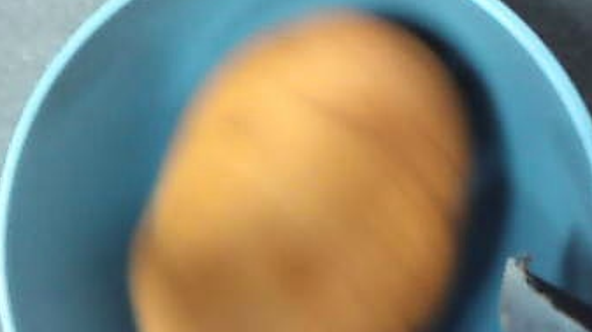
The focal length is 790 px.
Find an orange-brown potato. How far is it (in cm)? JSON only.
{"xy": [297, 239], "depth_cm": 14.9}
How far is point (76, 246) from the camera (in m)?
0.177
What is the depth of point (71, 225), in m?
0.176
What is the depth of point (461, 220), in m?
0.165
